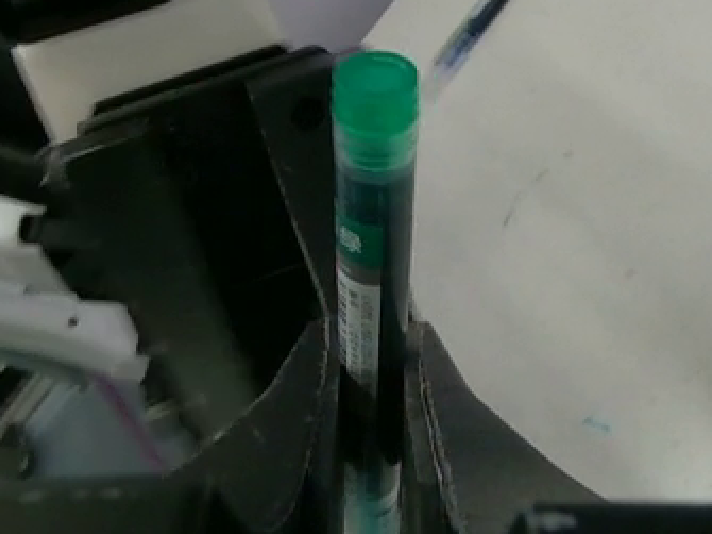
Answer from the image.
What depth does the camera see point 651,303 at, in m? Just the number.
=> 0.425
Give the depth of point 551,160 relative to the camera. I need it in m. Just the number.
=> 0.506
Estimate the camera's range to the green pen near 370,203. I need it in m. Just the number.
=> 0.096
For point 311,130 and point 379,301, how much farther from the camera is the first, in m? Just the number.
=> 0.076
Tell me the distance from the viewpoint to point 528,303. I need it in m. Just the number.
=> 0.483
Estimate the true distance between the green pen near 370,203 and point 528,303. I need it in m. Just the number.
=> 0.401
